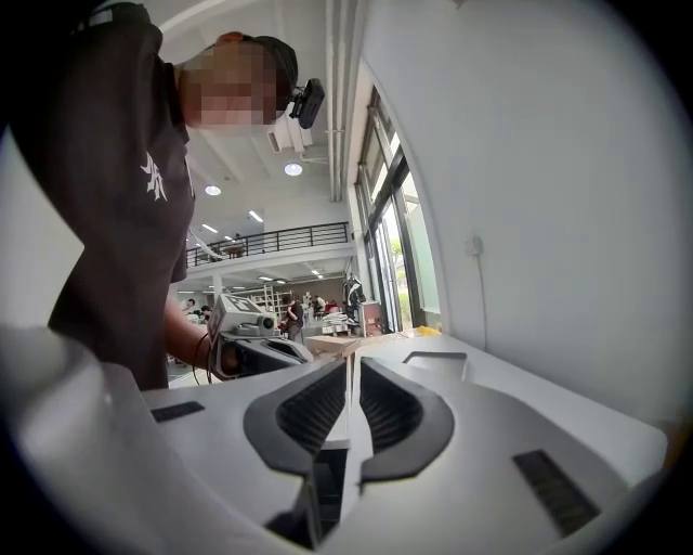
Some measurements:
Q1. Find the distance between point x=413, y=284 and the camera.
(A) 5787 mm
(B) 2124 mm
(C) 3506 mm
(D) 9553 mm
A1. B

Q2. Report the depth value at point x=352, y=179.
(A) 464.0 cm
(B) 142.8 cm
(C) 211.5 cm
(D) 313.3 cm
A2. A

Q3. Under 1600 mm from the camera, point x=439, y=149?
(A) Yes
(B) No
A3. A

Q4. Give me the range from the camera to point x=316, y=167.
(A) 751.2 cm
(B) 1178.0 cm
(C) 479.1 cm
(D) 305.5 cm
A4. C

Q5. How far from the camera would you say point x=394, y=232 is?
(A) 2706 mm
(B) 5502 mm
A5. A

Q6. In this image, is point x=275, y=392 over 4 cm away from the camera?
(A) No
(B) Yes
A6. B

